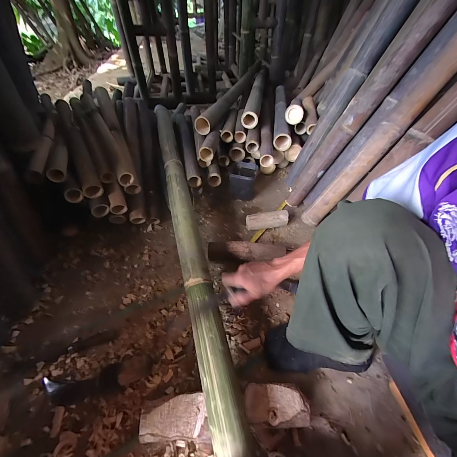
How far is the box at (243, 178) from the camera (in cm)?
95.6
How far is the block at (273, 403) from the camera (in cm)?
46.4
